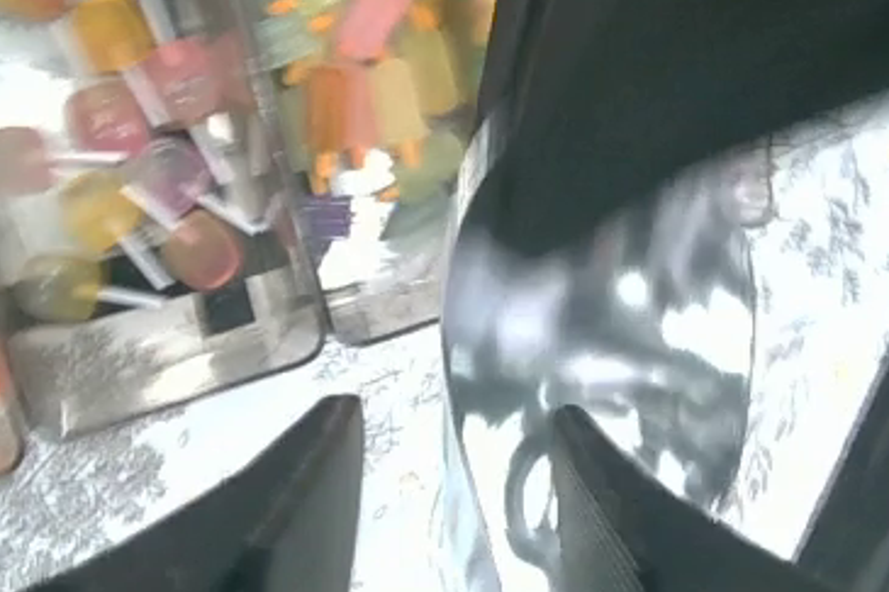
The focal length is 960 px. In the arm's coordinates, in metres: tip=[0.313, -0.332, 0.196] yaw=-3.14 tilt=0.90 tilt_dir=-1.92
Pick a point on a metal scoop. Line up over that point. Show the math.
Metal scoop: pixel (600, 344)
Where the gripper would land: (449, 419)
Offset right in the picture ~ 0.022 m
Offset up in the picture ~ 0.011 m
Picture right, in the arm's axes = (cos(yaw), sin(yaw)) = (cos(-3.14), sin(-3.14)) = (-1.000, -0.002)
Picture up, in the arm's axes = (-sin(yaw), cos(yaw)) = (0.002, -1.000)
Move = offset right * picture right + offset up * picture up = 0.022 * (-1.000, -0.002) + 0.011 * (0.002, -1.000) = (-0.022, -0.011) m
New position = tip + move = (0.313, -0.332) + (-0.022, -0.011) = (0.291, -0.343) m
Distance to move = sqrt((-0.022)**2 + (-0.011)**2) = 0.025 m
Lined up already (within 0.02 m)? 0.025 >= 0.02, so no
